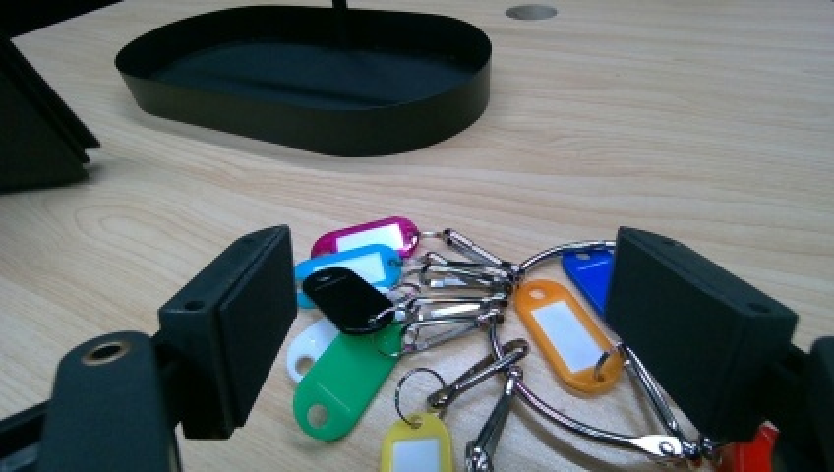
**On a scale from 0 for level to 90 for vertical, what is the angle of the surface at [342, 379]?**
38 degrees

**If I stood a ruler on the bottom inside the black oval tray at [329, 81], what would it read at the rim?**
2.8 cm

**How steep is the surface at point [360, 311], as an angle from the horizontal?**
14 degrees

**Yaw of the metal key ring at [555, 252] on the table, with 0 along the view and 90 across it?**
76 degrees

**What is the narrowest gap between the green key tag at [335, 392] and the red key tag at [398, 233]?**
4.0 cm

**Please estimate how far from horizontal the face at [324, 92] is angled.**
1 degree

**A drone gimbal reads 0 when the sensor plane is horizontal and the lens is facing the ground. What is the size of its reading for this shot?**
46 degrees

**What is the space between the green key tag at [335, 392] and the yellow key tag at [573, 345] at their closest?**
4.4 cm

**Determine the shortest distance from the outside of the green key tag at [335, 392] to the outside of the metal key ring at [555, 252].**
5.1 cm

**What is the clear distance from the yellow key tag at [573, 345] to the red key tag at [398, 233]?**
4.7 cm

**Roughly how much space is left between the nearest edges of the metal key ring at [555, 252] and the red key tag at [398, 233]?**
4.4 cm

